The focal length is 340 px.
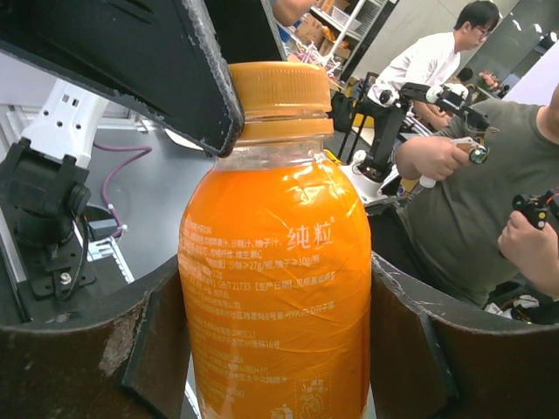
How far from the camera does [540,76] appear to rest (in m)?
2.012

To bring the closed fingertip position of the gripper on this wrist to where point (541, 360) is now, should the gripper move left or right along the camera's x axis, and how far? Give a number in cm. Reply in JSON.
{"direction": "right", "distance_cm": 3.6}

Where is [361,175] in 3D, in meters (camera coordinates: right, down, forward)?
(0.224, -0.106, 0.971)

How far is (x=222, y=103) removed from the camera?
0.088 m

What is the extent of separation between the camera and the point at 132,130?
0.743 metres

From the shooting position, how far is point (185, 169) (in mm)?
738

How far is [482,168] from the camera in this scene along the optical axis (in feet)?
2.514

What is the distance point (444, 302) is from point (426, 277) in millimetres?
887

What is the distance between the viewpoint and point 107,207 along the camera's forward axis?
55.9 cm

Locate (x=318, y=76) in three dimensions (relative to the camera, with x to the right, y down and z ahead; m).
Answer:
(0.011, -0.041, 0.103)

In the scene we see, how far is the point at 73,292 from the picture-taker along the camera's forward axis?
42.9cm

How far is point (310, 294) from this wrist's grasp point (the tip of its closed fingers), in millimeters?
57

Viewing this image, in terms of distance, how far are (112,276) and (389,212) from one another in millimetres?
784

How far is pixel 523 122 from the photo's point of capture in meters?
0.722

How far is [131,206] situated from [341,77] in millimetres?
3657

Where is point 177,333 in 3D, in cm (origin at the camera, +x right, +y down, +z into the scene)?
(-1.0, 1.2, 3.3)

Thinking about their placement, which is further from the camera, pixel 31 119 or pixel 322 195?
pixel 31 119

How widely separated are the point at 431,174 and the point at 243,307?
2.503 ft

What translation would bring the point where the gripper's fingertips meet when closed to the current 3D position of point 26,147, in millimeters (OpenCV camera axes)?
(-279, -89, 221)

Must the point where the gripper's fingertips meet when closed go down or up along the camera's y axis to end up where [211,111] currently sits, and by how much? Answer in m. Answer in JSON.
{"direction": "up", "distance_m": 0.044}

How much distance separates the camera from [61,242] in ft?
1.490

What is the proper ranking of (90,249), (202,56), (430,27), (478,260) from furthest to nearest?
(430,27), (478,260), (90,249), (202,56)

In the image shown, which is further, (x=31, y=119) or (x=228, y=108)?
(x=31, y=119)

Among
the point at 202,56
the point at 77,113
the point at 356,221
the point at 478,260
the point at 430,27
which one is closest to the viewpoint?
the point at 202,56

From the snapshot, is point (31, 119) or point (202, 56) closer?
point (202, 56)

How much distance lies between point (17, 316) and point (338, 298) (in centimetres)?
44.9

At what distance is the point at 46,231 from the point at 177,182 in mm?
292
